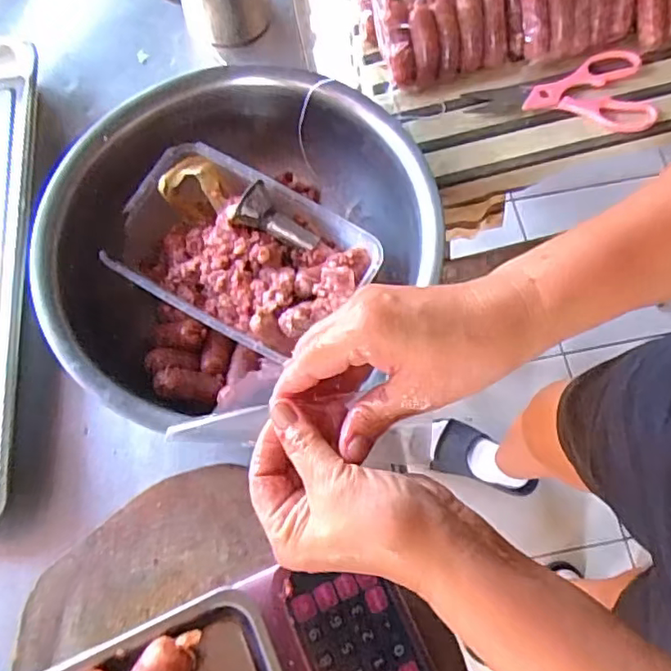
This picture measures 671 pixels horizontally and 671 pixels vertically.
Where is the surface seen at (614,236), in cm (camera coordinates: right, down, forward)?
(14.5, -5.1, 31.0)

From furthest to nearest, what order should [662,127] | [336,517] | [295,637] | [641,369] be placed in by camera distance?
[662,127]
[641,369]
[295,637]
[336,517]

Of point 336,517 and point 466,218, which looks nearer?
point 336,517

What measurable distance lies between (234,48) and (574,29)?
0.41m

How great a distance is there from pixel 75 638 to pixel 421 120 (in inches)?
23.28

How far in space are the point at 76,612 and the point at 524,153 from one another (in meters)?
0.60

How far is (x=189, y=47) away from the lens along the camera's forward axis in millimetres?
765

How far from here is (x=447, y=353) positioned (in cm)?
29.4

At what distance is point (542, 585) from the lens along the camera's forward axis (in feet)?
0.94

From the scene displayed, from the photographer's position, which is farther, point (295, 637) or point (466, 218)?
point (466, 218)

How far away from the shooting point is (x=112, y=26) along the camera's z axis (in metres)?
0.79

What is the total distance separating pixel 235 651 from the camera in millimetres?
392

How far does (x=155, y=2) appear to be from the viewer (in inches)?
31.10

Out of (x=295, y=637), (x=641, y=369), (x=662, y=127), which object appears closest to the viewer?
(x=295, y=637)

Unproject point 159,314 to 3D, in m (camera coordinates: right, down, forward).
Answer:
(-0.189, -0.022, 0.639)

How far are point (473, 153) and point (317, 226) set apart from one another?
186 mm

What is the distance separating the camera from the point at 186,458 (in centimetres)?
60.4

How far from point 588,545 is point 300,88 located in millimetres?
998

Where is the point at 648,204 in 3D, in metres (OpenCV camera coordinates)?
(0.167, -0.070, 0.318)

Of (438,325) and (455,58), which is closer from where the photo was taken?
(438,325)

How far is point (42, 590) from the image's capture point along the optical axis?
1.626 feet

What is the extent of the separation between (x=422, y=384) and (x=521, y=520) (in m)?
0.97

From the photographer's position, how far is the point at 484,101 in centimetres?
64.9
